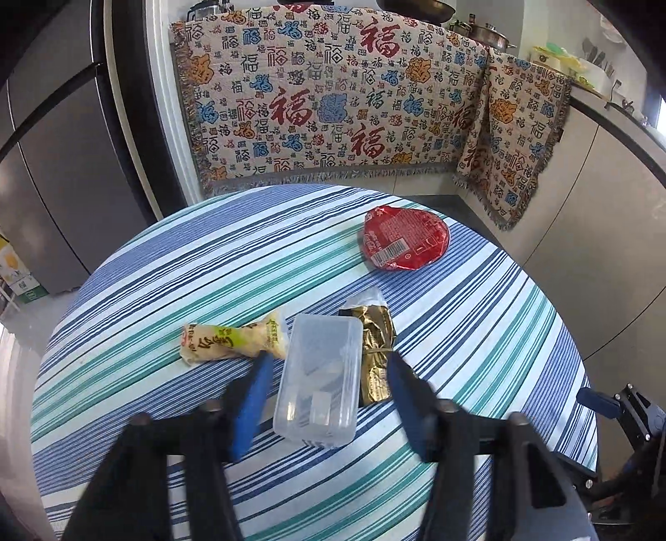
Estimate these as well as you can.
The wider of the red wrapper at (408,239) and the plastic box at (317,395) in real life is the red wrapper.
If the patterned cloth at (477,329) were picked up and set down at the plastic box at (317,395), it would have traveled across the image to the left.
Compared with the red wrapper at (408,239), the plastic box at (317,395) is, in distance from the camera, closer.
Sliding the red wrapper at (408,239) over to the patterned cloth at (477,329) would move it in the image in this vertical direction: down.
